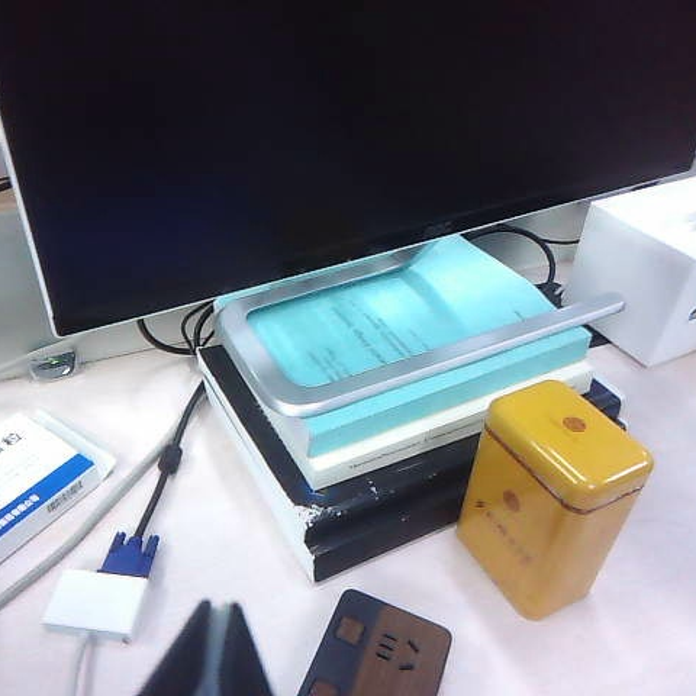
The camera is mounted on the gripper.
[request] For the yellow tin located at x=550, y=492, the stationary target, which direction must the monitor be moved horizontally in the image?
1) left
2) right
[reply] 2
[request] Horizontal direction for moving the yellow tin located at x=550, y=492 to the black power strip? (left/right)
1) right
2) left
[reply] 2
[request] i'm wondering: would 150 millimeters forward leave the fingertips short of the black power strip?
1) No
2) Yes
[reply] 2
